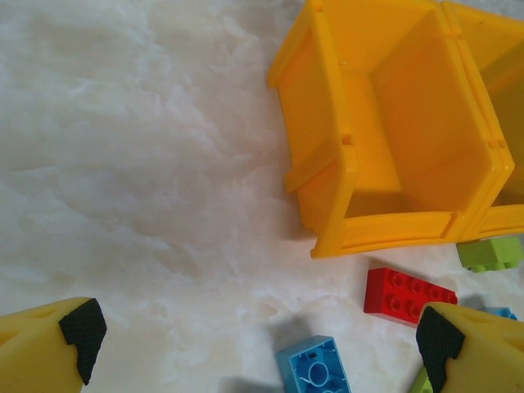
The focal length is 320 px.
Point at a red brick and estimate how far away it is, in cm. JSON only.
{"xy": [404, 295], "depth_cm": 22.1}
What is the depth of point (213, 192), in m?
0.22
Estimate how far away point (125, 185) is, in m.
0.20
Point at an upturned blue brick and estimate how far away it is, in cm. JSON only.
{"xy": [315, 368], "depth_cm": 18.9}
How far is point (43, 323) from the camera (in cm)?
7.3
